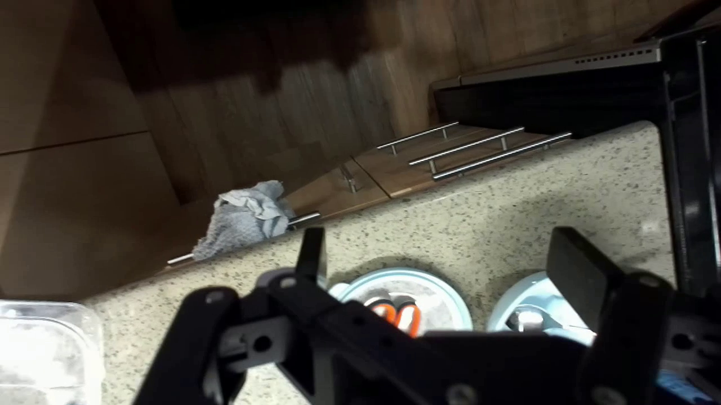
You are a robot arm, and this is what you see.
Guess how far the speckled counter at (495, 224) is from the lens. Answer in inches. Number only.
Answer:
19.4
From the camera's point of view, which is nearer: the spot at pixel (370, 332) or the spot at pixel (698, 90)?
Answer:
spot at pixel (370, 332)
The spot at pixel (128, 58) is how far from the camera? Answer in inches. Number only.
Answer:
43.9
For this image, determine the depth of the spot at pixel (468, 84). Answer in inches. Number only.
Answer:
39.0
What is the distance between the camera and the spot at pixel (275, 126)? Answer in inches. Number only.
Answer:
48.4
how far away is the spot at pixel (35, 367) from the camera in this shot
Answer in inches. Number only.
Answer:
17.6
